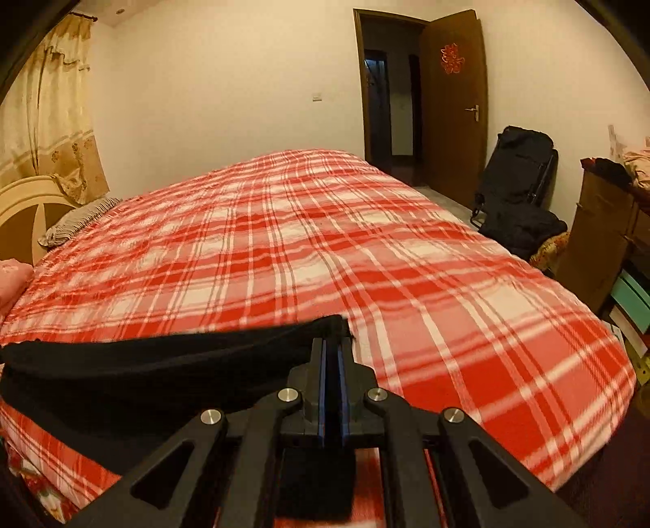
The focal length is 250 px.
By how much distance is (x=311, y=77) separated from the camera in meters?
1.754

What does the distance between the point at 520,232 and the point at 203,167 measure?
2.606 metres

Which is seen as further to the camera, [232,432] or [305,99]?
[305,99]

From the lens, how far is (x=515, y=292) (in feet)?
0.609

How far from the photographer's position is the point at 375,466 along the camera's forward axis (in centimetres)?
9.8

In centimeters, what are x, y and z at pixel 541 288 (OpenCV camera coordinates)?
(23.2, 1.0, 19.6)

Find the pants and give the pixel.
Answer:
(162, 366)

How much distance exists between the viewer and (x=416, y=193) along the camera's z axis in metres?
0.613

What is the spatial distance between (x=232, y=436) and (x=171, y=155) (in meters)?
2.572

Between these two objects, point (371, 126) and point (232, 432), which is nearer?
point (232, 432)

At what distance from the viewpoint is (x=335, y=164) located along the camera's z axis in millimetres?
921

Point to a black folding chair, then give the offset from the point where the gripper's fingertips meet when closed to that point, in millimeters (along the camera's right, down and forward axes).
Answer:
[516, 191], offset (1292, -637, 1142)

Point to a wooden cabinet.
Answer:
(601, 236)

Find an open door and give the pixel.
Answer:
(451, 102)

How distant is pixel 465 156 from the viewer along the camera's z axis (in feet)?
6.170

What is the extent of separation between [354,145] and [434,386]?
8.253 ft

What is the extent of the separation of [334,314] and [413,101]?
14.785ft

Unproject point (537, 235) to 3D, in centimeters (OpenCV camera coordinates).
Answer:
(126.1, -26.0, 108.9)

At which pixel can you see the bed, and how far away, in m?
[325,252], 0.371 m

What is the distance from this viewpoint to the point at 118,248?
55.2 cm

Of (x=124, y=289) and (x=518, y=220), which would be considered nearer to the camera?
(x=124, y=289)

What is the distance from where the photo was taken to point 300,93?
1830mm
